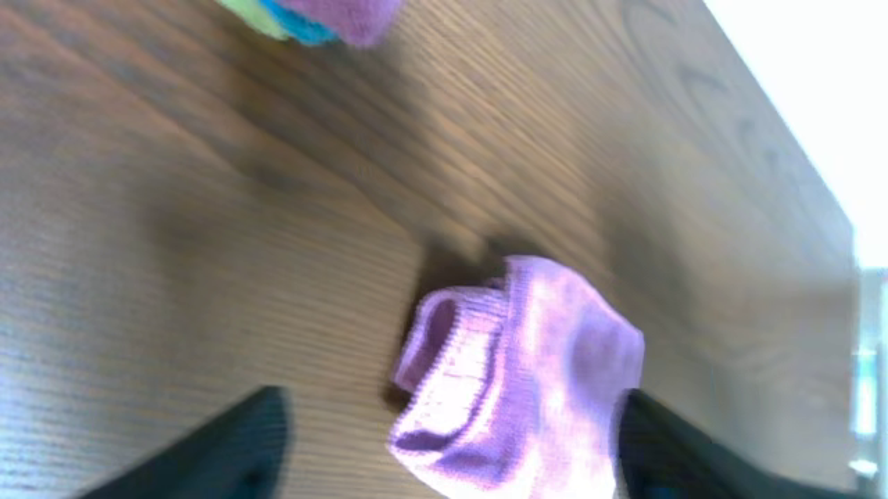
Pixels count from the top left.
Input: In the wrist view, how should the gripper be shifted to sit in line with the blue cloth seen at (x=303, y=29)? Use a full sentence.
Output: Lining up the fingers on the blue cloth seen at (x=303, y=29) means moving them 56 millimetres left and 73 millimetres up.
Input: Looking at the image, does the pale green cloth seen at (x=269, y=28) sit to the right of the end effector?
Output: no
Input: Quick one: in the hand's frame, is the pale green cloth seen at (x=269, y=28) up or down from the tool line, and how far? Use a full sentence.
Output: For the arm to point straight at the pale green cloth seen at (x=269, y=28), its up/down shift in the gripper's own frame is 73 millimetres up.
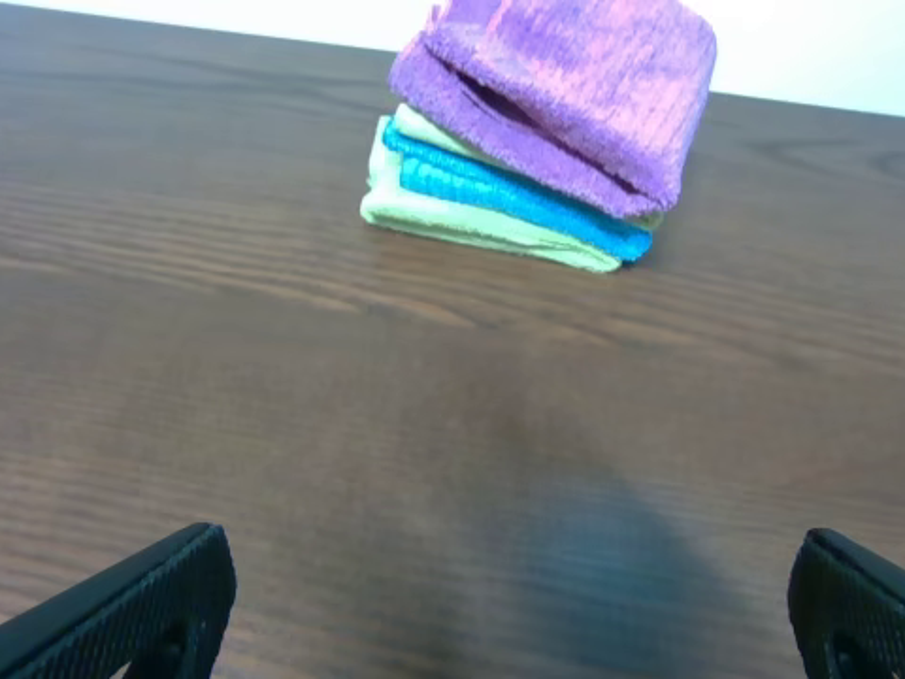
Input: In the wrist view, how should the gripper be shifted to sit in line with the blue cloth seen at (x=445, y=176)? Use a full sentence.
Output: Lining up the fingers on the blue cloth seen at (x=445, y=176) means moving them 33 millimetres left and 5 millimetres up.
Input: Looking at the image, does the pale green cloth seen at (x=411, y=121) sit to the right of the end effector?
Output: no
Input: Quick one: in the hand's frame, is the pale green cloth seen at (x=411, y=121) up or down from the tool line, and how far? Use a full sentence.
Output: For the arm to point straight at the pale green cloth seen at (x=411, y=121), its up/down shift in the gripper's own frame is 34 millimetres up.
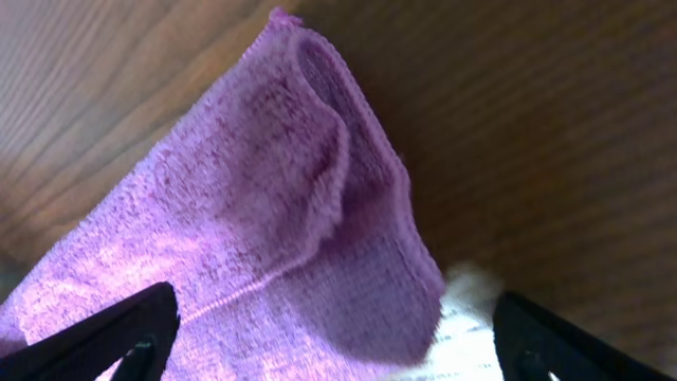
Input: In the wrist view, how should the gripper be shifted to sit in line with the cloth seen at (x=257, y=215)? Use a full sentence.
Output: Lining up the fingers on the cloth seen at (x=257, y=215) means moving them 24 millimetres left and 19 millimetres up.
